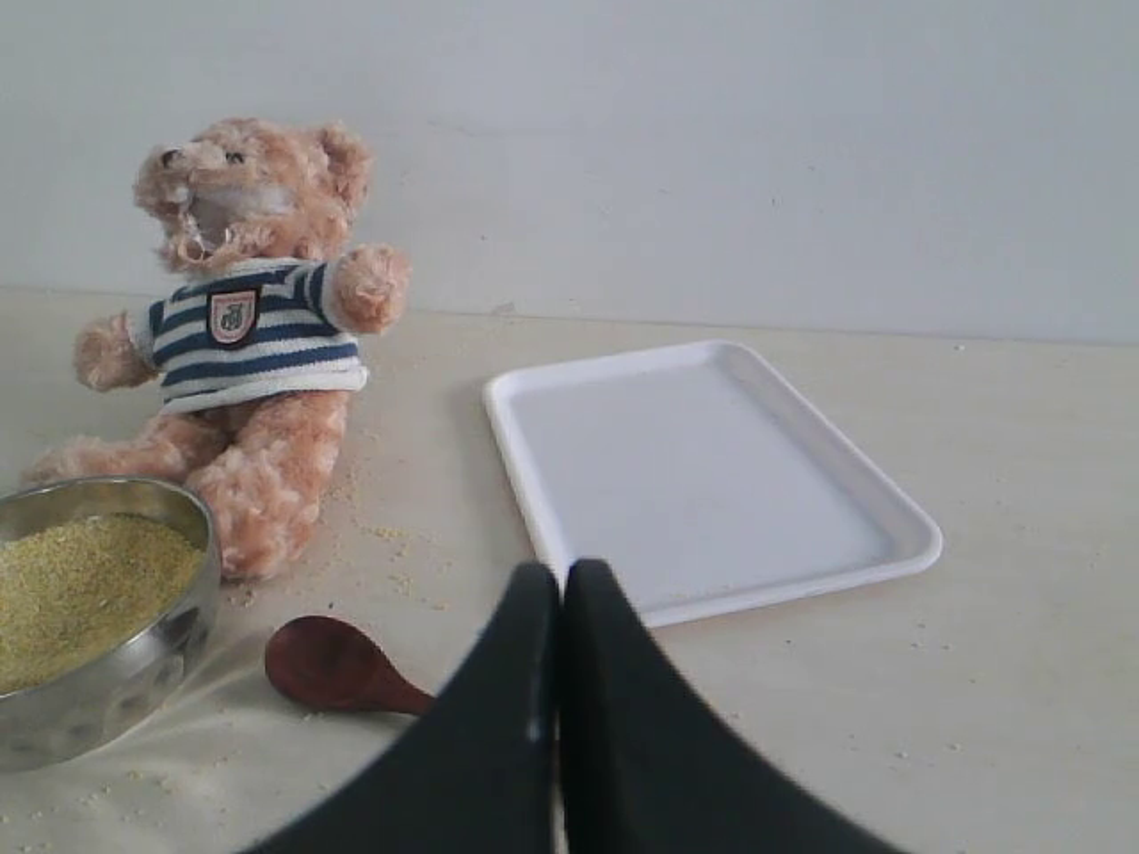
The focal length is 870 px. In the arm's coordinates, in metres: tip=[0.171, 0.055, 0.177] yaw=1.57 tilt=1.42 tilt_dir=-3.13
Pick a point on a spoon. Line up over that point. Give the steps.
Spoon: pixel (326, 666)
Where the gripper would land: below the picture
Offset right in the picture ≈ -0.111 m
Offset up in the picture ≈ 0.180 m
Picture right, in the arm's axes = (cos(yaw), sin(yaw)) = (cos(1.57), sin(1.57)) = (0.001, 1.000)
Picture up, in the arm's axes = (-sin(yaw), cos(yaw)) = (-1.000, 0.001)
Move = offset right × picture right + offset up × picture up = -0.111 × (0.001, 1.000) + 0.180 × (-1.000, 0.001) = (-0.180, -0.111) m
Goal = tip + move = (0.171, 0.055) + (-0.180, -0.111) = (-0.009, -0.056) m
Length of the move = √((-0.180)² + (-0.111)²) = 0.211 m
Lined up to begin with (within 0.02 m)? 0.211 ≥ 0.02, so no
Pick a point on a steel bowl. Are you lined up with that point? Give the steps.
Steel bowl: pixel (68, 716)
Where the gripper would land: below the picture
Offset right in the picture ≈ -0.183 m
Offset up in the picture ≈ 0.127 m
Picture right, in the arm's axes = (cos(yaw), sin(yaw)) = (cos(1.57), sin(1.57)) = (0.001, 1.000)
Picture up, in the arm's axes = (-sin(yaw), cos(yaw)) = (-1.000, 0.001)
Move = offset right × picture right + offset up × picture up = -0.183 × (0.001, 1.000) + 0.127 × (-1.000, 0.001) = (-0.127, -0.183) m
Goal = tip + move = (0.171, 0.055) + (-0.127, -0.183) = (0.044, -0.128) m
Length of the move = √((-0.127)² + (-0.183)²) = 0.223 m
Lined up (within 0.02 m)? 0.223 ≥ 0.02, so no
